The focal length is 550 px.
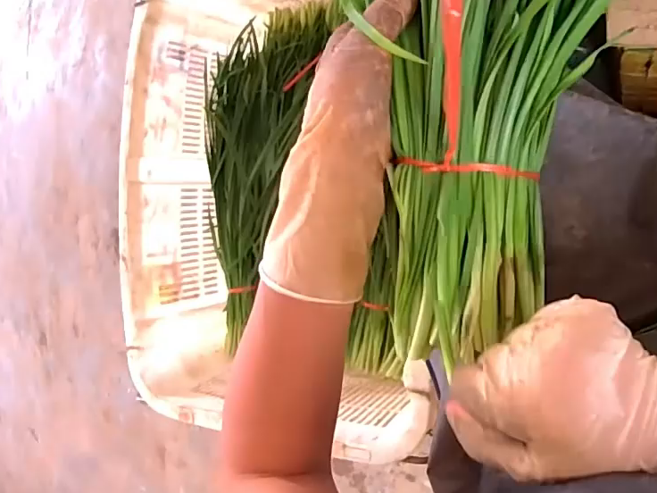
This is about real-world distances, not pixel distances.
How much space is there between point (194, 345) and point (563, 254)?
60.2cm

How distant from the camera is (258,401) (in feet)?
1.10

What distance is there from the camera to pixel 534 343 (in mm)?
226

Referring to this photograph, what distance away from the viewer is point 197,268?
875mm

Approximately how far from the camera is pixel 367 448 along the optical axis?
1.854ft

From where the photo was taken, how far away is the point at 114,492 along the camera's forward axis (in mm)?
1520

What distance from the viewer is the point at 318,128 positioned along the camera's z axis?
0.956 ft

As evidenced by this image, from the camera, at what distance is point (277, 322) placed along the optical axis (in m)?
0.33

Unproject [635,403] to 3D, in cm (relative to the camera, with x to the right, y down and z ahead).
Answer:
(13.4, 6.8, 20.7)

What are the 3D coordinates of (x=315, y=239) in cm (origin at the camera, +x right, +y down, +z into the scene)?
(-0.7, -0.4, 29.9)

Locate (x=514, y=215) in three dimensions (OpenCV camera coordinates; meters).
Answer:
(0.101, -0.018, 0.290)

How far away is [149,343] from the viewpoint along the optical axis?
0.77m

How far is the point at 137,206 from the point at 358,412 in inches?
16.59

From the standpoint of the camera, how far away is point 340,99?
28.6cm
